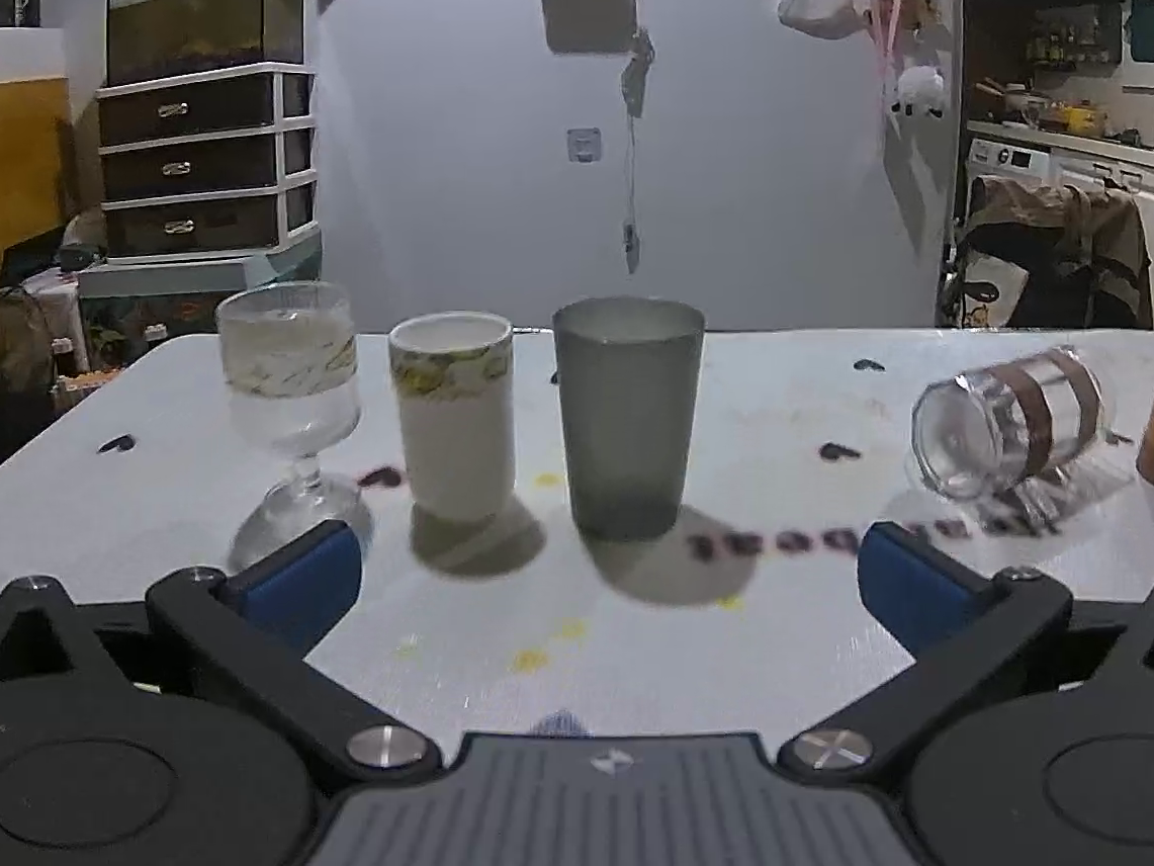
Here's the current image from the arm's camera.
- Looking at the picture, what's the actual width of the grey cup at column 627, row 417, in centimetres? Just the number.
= 6
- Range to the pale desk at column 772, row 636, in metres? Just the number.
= 0.31
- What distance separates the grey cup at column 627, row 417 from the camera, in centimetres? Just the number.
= 36
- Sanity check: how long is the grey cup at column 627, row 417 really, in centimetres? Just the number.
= 13
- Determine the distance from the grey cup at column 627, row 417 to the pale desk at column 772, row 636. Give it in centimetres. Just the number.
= 12
